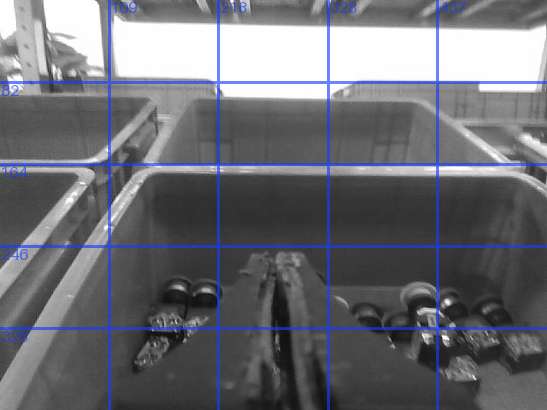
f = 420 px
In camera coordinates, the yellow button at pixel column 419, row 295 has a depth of 16.9 inches.
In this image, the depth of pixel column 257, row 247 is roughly 19.3 inches.
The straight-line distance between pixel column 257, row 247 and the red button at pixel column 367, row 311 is 5.5 inches.
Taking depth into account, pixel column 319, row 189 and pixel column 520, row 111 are 40.1 inches apart.
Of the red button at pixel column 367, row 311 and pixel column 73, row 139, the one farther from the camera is pixel column 73, row 139.
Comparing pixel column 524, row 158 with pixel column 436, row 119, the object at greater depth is pixel column 524, row 158.
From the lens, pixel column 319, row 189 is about 18.1 inches away.
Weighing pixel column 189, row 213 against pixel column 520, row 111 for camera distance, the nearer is pixel column 189, row 213.
